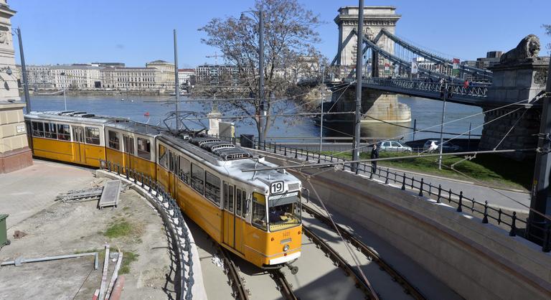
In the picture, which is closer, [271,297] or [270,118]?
[271,297]

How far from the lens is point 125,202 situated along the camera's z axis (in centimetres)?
1366

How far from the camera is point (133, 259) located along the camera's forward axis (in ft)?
30.0

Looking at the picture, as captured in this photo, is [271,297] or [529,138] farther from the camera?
[529,138]

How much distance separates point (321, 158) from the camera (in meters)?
18.9

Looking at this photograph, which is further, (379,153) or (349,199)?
(379,153)

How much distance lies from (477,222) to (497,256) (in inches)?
41.3

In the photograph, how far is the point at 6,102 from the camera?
17234mm

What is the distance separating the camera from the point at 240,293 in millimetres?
9719

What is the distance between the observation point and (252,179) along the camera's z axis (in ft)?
31.2

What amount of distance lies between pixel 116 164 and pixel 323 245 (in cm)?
959

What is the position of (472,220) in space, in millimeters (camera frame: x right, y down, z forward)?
(5017, 1800, 10414)

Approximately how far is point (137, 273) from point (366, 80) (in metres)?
53.2

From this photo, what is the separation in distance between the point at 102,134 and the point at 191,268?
12.6 m

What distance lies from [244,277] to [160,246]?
2.31 meters

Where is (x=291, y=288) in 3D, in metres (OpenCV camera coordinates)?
(0.41, 3.50, 10.30)

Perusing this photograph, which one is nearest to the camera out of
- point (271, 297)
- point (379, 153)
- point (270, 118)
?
point (271, 297)

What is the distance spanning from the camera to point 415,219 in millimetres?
12648

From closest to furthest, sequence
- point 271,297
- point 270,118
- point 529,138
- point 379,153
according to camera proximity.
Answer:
point 271,297 < point 529,138 < point 379,153 < point 270,118

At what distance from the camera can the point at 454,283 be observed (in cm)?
1104

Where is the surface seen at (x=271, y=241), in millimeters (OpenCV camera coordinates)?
(-90, 2089, 9336)

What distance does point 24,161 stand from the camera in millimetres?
18531

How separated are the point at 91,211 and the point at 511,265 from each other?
11493 mm
